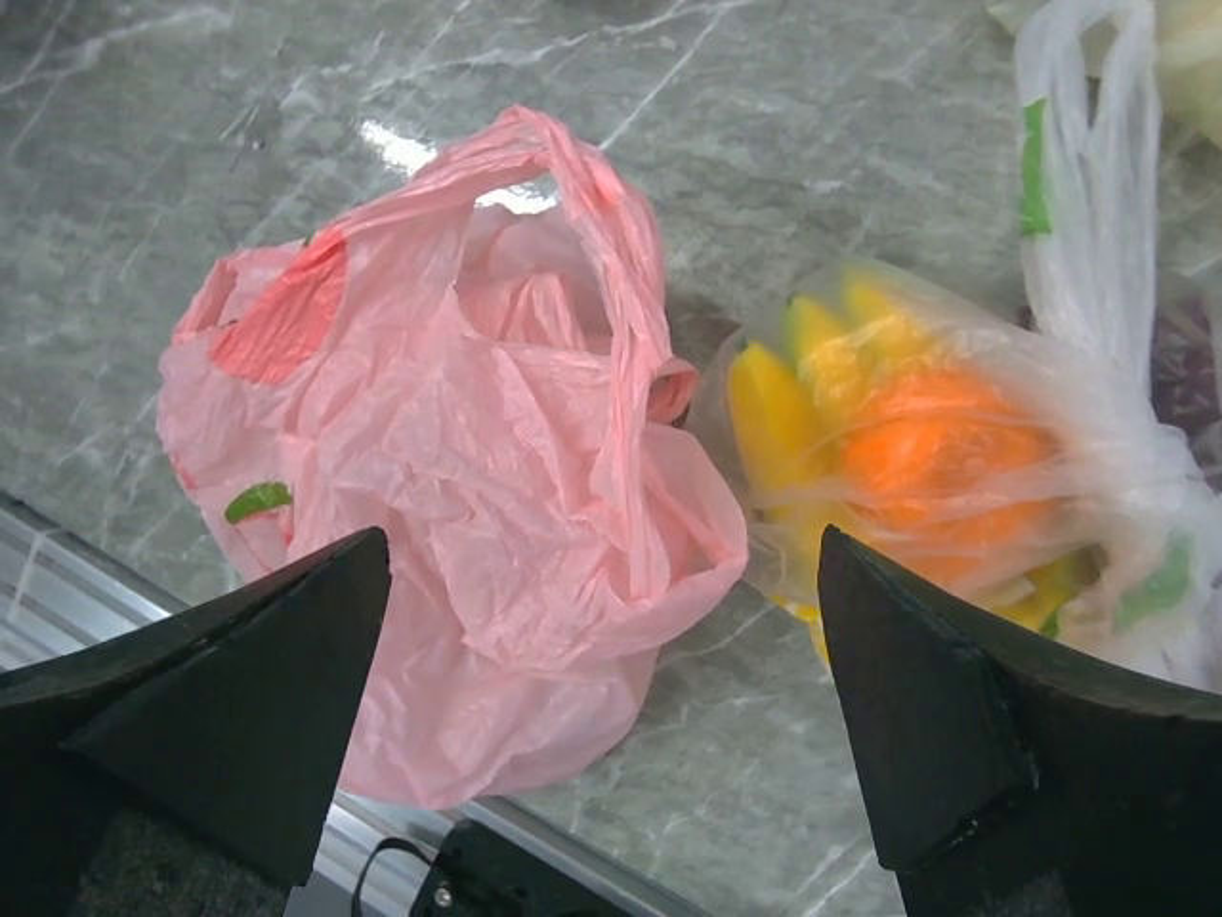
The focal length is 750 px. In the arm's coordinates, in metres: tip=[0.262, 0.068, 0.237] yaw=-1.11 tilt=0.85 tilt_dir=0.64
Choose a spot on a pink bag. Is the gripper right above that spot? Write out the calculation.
Pink bag: pixel (451, 371)
Where the gripper would land: (676, 494)
Offset right in the image ≈ -0.072 m
Offset up in the image ≈ 0.041 m
Image right, in the arm's axes = (cos(yaw), sin(yaw)) = (cos(-1.11), sin(-1.11)) = (0.445, -0.896)
Image up, in the arm's axes = (-sin(yaw), cos(yaw)) = (0.896, 0.445)
Move = offset right × image right + offset up × image up = -0.072 × (0.445, -0.896) + 0.041 × (0.896, 0.445) = (0.005, 0.083) m
Goal = tip + move = (0.262, 0.068) + (0.005, 0.083) = (0.267, 0.151) m
Distance to move = √(0.005² + 0.083²) = 0.083 m
Lined up (within 0.02 m)? 0.083 ≥ 0.02, so no
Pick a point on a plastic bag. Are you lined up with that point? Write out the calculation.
Plastic bag: pixel (1003, 457)
Where the gripper would land: (676, 494)
Offset right in the image ≈ 0.106 m
Offset up in the image ≈ 0.013 m
Image right, in the arm's axes = (cos(yaw), sin(yaw)) = (cos(-1.11), sin(-1.11)) = (0.445, -0.896)
Image up, in the arm's axes = (-sin(yaw), cos(yaw)) = (0.896, 0.445)
Move = offset right × image right + offset up × image up = 0.106 × (0.445, -0.896) + 0.013 × (0.896, 0.445) = (0.059, -0.089) m
Goal = tip + move = (0.262, 0.068) + (0.059, -0.089) = (0.321, -0.021) m
Distance to move = √(0.059² + (-0.089)²) = 0.107 m
Lined up (within 0.02 m)? 0.107 ≥ 0.02, so no
